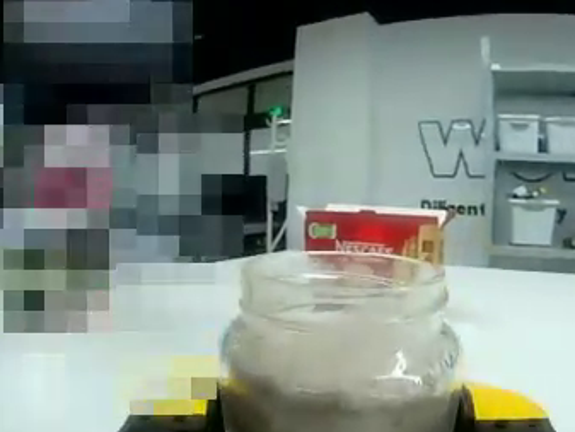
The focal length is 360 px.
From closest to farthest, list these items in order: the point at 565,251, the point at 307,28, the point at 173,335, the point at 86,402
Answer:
the point at 86,402, the point at 173,335, the point at 565,251, the point at 307,28

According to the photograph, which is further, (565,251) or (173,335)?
(565,251)

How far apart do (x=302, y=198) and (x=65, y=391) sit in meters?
2.773

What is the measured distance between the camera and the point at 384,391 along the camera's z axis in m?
0.070

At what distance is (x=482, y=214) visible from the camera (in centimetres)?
243.1

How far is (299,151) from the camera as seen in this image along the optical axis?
118.79 inches

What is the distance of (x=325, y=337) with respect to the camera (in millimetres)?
76

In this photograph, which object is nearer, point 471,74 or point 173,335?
point 173,335

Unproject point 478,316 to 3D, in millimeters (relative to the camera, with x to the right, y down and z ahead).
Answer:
(319, 174, 534)

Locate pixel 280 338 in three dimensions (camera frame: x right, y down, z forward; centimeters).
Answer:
(-0.2, 2.8, 8.0)

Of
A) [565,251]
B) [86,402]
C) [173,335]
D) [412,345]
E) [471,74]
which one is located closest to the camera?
[412,345]

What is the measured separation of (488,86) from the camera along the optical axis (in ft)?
5.912

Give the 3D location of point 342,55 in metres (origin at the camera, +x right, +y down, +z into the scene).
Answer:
(0.428, -1.358, 2.811)

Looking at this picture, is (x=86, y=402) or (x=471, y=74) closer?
(x=86, y=402)

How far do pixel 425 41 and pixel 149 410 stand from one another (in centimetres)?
318.0

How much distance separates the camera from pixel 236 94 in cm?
429.5

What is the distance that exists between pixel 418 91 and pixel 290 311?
9.782 ft

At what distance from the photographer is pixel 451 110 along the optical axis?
253.5cm

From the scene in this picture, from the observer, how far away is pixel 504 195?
2280 millimetres

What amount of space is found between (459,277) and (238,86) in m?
4.002

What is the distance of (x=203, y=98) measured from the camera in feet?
15.200

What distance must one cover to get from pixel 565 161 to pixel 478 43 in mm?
1333

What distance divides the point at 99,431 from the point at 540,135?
2385mm
